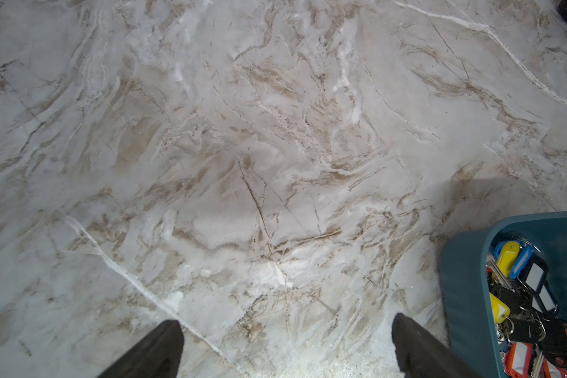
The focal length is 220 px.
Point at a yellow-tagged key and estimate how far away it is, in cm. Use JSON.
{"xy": [511, 249], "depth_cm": 25.1}
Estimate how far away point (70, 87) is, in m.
0.243
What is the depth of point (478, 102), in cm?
30.1
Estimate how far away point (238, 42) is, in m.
0.275
